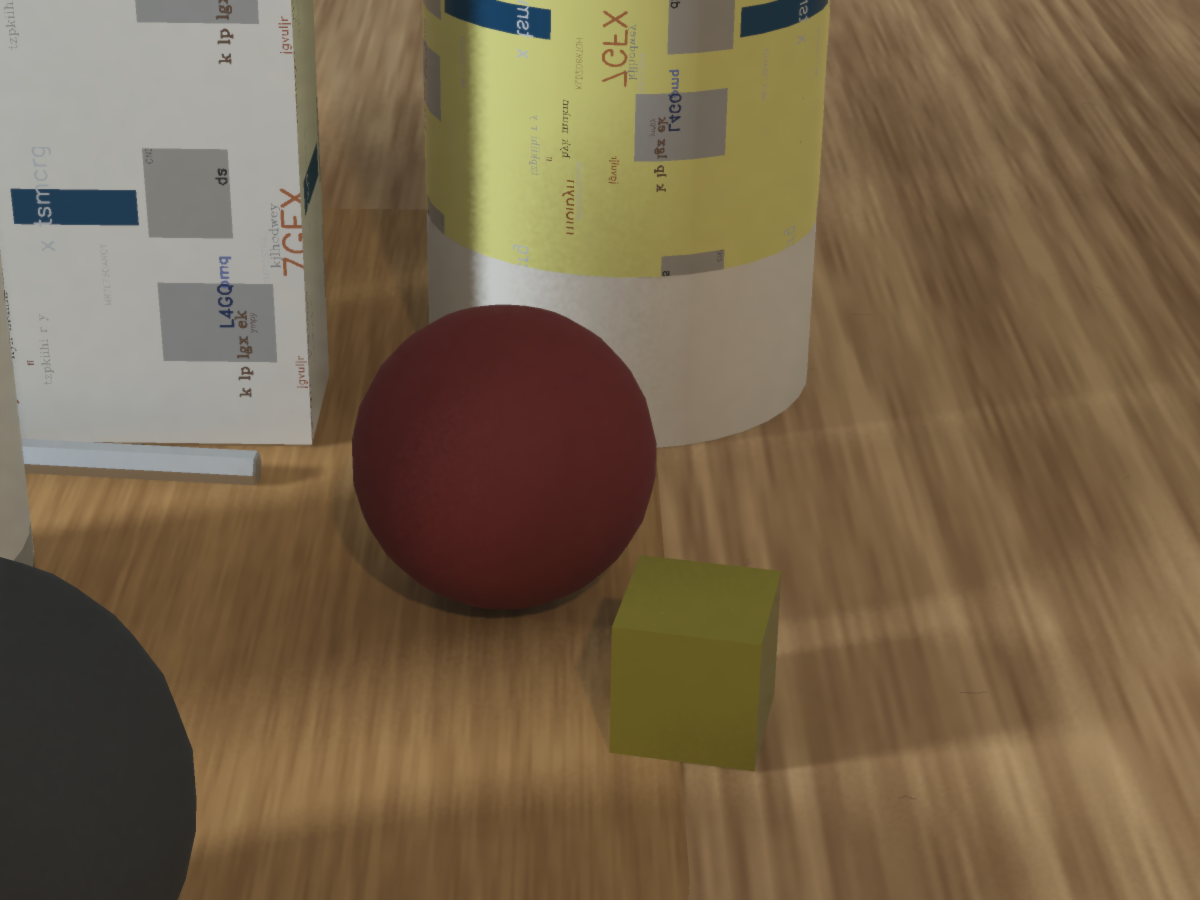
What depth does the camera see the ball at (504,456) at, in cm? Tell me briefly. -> Close to 39.3 cm.
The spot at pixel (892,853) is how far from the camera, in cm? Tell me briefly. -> Its depth is about 36.1 cm.
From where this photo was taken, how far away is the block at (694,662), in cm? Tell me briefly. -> That's 37.3 cm.
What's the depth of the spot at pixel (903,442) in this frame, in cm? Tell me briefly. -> I'd say 49.4 cm.
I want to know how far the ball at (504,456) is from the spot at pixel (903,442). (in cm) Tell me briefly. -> ~13.1 cm
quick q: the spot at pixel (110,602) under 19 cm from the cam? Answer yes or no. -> no
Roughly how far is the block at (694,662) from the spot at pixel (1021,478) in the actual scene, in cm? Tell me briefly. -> That's roughly 13.2 cm.
